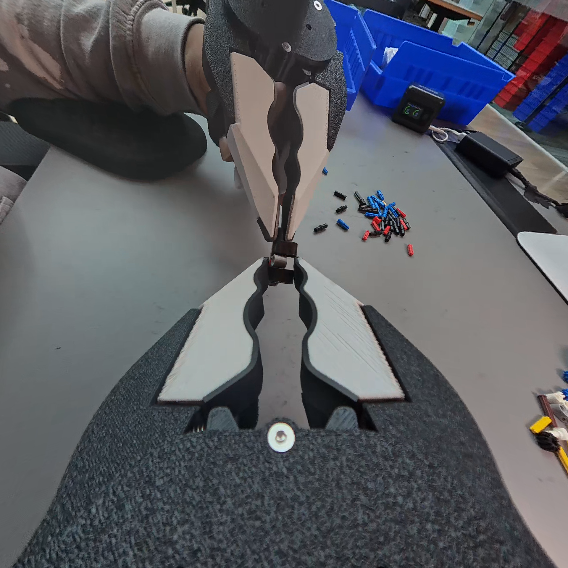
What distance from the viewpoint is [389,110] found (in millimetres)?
517

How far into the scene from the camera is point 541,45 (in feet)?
10.753

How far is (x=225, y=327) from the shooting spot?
0.085m

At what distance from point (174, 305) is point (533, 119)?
5339 millimetres

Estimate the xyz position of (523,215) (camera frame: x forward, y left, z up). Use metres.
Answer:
(0.391, -0.392, 0.112)

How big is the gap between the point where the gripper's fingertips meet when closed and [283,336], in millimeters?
65

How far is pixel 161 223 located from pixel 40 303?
10.3 cm

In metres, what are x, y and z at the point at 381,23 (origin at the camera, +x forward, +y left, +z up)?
(0.544, -0.222, 0.594)

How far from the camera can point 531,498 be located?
164mm

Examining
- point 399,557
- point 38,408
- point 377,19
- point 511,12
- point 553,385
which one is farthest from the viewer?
point 511,12

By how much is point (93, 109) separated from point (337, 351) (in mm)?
349

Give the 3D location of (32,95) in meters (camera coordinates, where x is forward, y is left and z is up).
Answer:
(0.241, 0.254, 0.191)

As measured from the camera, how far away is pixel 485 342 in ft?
0.752

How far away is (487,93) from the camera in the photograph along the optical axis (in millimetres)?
514

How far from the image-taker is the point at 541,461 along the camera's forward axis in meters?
0.179

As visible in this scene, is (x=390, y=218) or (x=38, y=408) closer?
(x=38, y=408)

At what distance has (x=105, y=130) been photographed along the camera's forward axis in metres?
0.239

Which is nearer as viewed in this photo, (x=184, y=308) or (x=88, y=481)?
(x=88, y=481)

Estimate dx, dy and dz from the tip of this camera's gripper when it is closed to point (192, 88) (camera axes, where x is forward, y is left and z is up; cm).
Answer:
(5.8, 8.1, 15.8)

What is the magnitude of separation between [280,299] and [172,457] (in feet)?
0.520

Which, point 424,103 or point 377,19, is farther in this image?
point 377,19

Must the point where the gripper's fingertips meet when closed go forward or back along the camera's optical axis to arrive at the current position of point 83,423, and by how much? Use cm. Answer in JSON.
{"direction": "back", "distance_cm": 2.0}

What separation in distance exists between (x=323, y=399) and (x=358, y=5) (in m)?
2.774

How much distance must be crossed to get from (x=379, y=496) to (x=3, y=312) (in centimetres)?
22.6

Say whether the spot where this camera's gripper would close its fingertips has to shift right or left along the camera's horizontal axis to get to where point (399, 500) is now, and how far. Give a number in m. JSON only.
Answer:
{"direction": "right", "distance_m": 0.021}

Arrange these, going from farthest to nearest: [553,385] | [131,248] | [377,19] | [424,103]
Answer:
[377,19], [424,103], [553,385], [131,248]

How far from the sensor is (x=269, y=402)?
0.160 m
